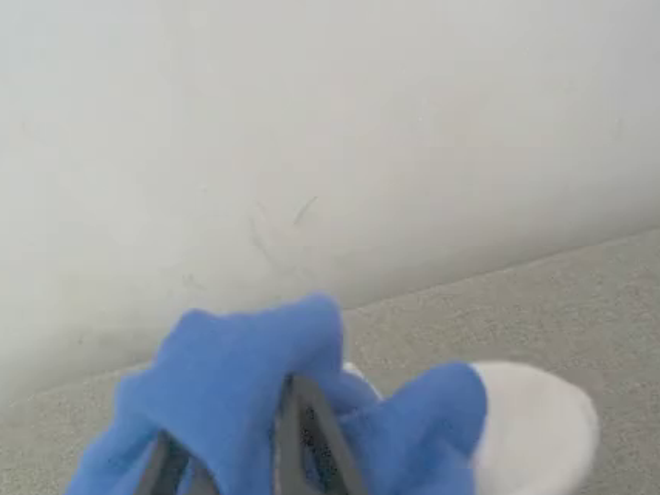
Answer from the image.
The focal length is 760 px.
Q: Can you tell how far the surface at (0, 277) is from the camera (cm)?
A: 55.3 cm.
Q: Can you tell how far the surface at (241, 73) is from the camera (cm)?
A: 45.2 cm.
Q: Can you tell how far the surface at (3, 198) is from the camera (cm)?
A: 49.8 cm.
